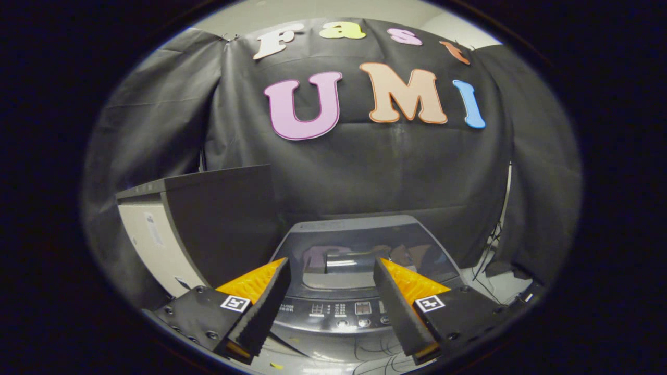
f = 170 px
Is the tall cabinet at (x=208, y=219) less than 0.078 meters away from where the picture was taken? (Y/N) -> N.
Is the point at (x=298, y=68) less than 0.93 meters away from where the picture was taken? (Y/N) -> Y.
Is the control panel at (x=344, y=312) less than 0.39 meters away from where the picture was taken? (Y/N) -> Y.
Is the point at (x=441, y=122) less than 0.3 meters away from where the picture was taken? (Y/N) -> N.
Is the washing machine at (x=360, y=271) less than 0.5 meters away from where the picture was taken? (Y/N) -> Y.
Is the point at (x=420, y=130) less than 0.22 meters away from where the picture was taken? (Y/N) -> N.
